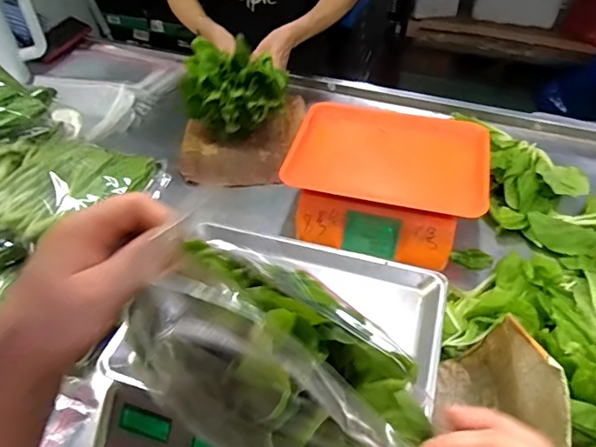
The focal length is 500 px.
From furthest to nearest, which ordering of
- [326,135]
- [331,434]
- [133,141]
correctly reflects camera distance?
1. [133,141]
2. [326,135]
3. [331,434]

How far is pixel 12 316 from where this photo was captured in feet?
0.859

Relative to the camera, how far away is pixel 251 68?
926 mm

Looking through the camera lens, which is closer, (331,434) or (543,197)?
(331,434)

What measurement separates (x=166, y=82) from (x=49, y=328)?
3.284ft

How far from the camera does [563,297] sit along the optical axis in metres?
0.633

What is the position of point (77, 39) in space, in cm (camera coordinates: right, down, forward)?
(-59.1, -49.4, 133.3)

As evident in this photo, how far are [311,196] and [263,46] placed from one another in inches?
16.64

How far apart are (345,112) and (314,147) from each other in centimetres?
12.3

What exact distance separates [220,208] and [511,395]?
54.7 centimetres

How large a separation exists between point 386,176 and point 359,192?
0.053 metres

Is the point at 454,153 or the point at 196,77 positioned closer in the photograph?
the point at 454,153

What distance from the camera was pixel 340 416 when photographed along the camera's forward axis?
17.3 centimetres

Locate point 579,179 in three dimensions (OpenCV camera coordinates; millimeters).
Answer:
(484, -76, 854)

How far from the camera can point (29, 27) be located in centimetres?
117.8

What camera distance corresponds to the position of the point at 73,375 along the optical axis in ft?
1.977

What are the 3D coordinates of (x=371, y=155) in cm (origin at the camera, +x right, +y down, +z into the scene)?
(11.5, -10.6, 77.2)

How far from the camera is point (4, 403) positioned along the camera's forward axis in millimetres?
261

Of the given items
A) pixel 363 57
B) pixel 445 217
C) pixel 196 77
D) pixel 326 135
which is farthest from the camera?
pixel 363 57

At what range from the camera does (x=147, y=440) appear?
526 millimetres

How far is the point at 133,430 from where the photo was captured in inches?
20.80

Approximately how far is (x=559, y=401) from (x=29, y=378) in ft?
1.301

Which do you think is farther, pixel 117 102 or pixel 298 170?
pixel 117 102
